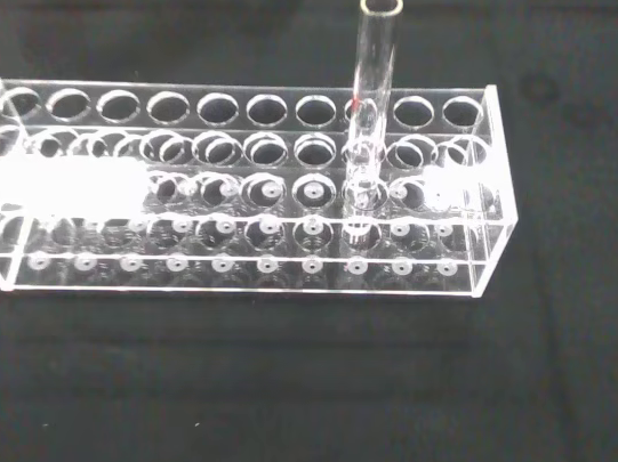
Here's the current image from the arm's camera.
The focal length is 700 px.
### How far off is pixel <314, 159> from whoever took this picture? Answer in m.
Pixel <314, 159> sits about 0.364 m away.

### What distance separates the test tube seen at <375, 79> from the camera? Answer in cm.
It's about 29.2 cm away.

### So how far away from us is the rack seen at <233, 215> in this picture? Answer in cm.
Its depth is about 33.3 cm.

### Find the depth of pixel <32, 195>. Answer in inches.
13.5 in, roughly.

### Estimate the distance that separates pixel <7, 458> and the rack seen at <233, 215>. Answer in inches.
It's about 5.9 in.

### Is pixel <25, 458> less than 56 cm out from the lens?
Yes.

